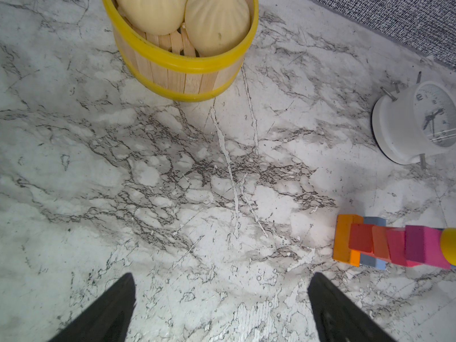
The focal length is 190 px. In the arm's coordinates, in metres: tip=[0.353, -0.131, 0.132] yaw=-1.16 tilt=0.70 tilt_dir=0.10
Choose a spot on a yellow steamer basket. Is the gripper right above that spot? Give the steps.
Yellow steamer basket: pixel (187, 77)
Spot straight below the gripper: (190, 247)
Offset right in the image ~ -0.013 m
Offset up in the image ~ 0.166 m
Image right, in the arm's axes = (cos(yaw), sin(yaw)) = (cos(-1.16), sin(-1.16)) = (0.399, -0.917)
Image up, in the arm's axes = (-sin(yaw), cos(yaw)) = (0.917, 0.399)
Move = offset right * image right + offset up * image up = -0.013 * (0.399, -0.917) + 0.166 * (0.917, 0.399) = (0.147, 0.078) m
New position = tip + move = (0.353, -0.131) + (0.147, 0.078) = (0.500, -0.053) m
Length of the move = sqrt(0.147**2 + 0.078**2) = 0.166 m
Lined up (within 0.02 m)? 0.166 >= 0.02, so no
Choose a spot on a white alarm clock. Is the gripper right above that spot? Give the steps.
White alarm clock: pixel (417, 127)
Spot straight below the gripper: (190, 247)
Offset right in the image ~ 0.298 m
Offset up in the image ~ 0.143 m
Image right, in the arm's axes = (cos(yaw), sin(yaw)) = (cos(-1.16), sin(-1.16)) = (0.399, -0.917)
Image up, in the arm's axes = (-sin(yaw), cos(yaw)) = (0.917, 0.399)
Move = offset right * image right + offset up * image up = 0.298 * (0.399, -0.917) + 0.143 * (0.917, 0.399) = (0.250, -0.216) m
New position = tip + move = (0.353, -0.131) + (0.250, -0.216) = (0.603, -0.347) m
Length of the move = sqrt(0.250**2 + (-0.216)**2) = 0.330 m
Lined up (within 0.02 m)? 0.330 >= 0.02, so no
